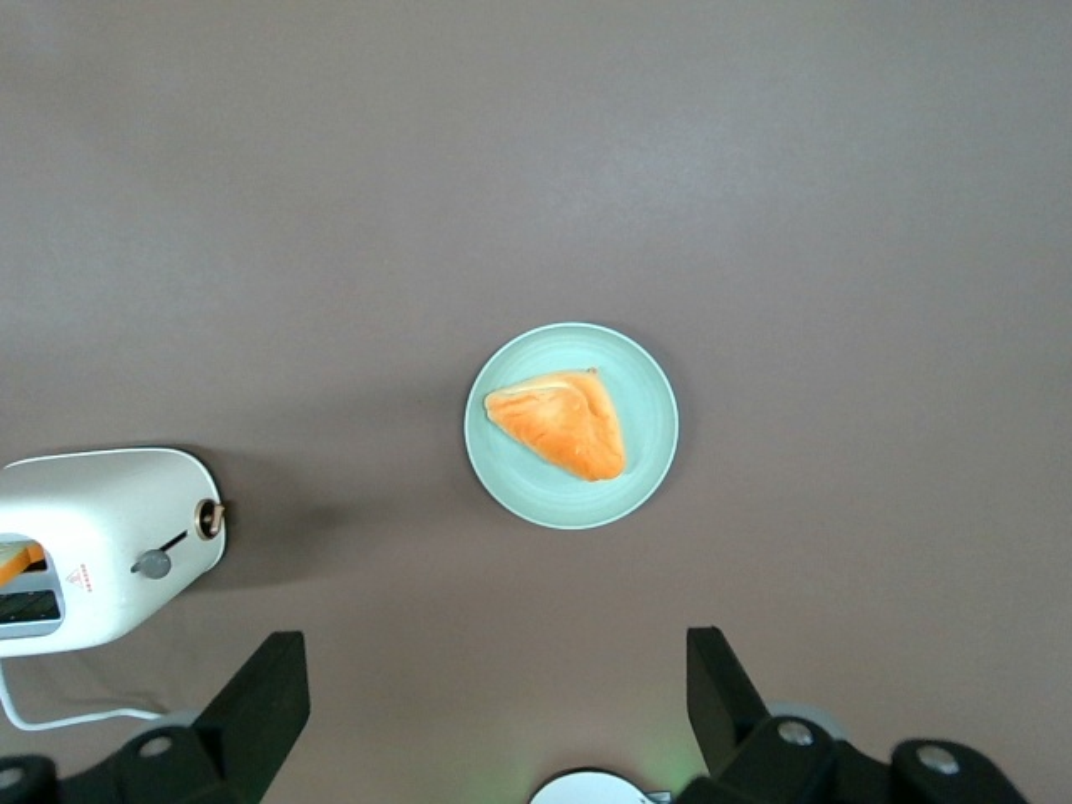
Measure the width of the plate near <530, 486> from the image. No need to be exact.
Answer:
About 20 centimeters, judging by the image.
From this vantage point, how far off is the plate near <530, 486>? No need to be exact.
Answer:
It's roughly 63 centimeters from the lens.
